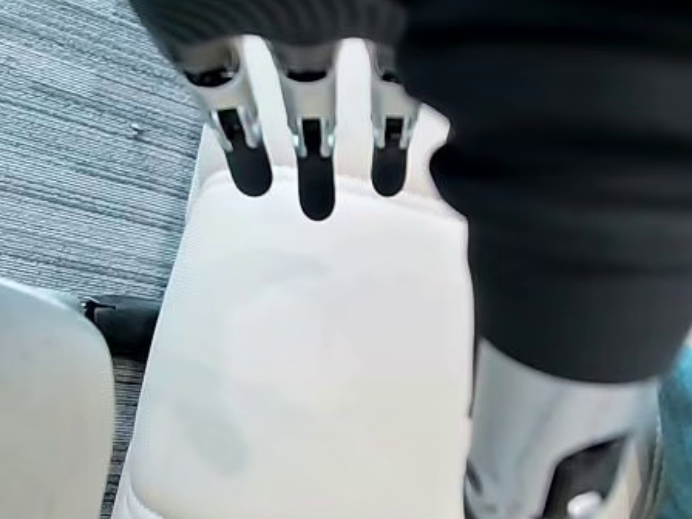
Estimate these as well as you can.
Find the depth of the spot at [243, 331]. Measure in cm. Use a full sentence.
The z-distance from the camera to the spot at [243, 331] is 23.1 cm.
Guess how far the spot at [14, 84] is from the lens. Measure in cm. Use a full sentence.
The estimated depth of the spot at [14, 84] from the camera is 57.1 cm.
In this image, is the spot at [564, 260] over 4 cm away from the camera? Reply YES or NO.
YES
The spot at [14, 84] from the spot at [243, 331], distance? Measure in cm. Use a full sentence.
A string stretched from the spot at [14, 84] to the spot at [243, 331] would measure 53.5 cm.
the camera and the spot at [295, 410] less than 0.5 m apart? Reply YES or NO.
YES
